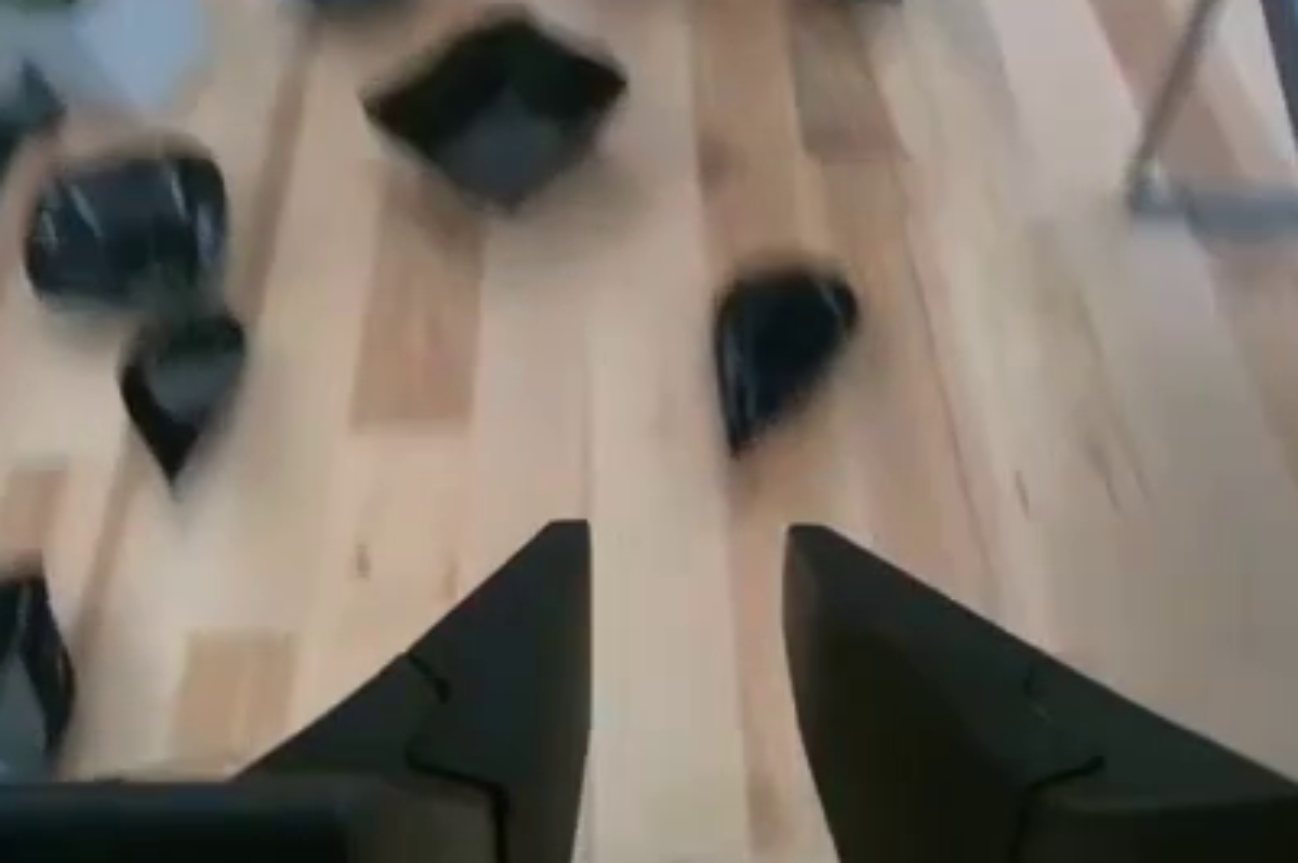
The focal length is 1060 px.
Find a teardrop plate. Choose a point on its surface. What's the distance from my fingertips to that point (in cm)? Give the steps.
Where the fingertips would meet: at (695, 567), depth ≈ 10.9 cm
Teardrop plate: at (783, 339), depth ≈ 36.5 cm
Forward = object depth - fingertip depth = 36.5 - 10.9 = 25.6 cm
Right of the fingertips ≈ 5.5 cm
Down from the fingertips ≈ -3.5 cm
Straight-line distance = √(forward² + right² + down²) = √(25.6² + 5.5² + (-3.5)²) = 26.4 cm
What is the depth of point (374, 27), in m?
0.522
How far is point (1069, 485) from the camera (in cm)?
33.3
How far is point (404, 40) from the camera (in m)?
0.511
